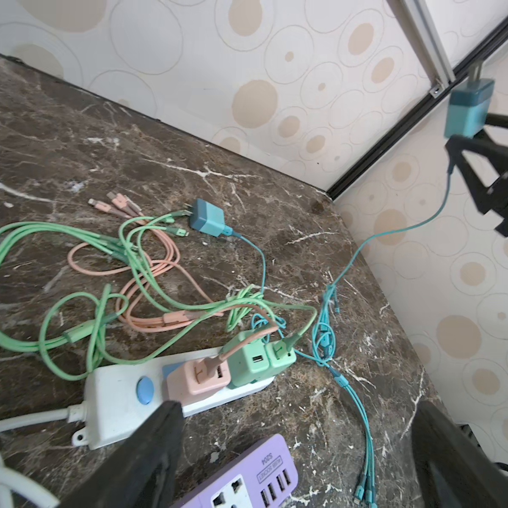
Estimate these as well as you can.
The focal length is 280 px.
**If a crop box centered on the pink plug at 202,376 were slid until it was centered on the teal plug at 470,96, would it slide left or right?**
right

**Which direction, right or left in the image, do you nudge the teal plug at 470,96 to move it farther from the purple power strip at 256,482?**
right

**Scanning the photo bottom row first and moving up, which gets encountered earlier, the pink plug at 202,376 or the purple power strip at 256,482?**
the purple power strip

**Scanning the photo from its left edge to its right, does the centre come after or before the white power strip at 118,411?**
after

